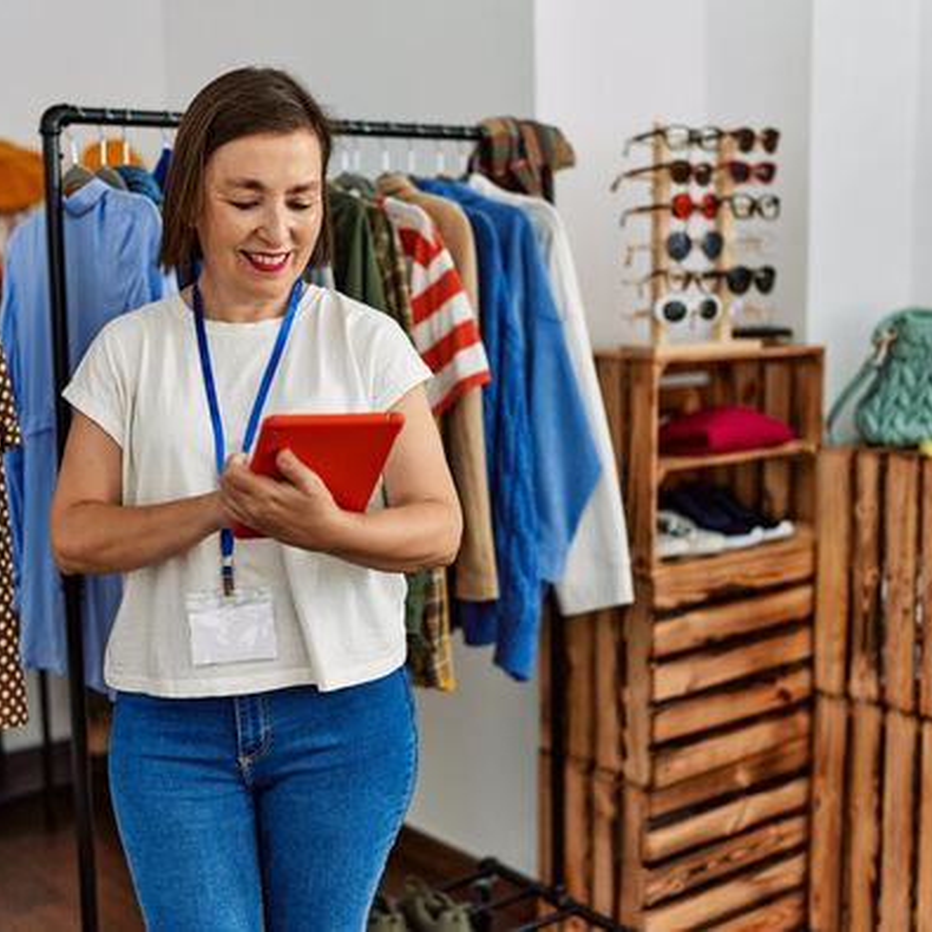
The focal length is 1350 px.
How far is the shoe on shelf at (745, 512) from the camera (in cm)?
274.3
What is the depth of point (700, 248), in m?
2.611
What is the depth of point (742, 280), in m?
2.611
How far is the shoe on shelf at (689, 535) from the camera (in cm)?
260.7
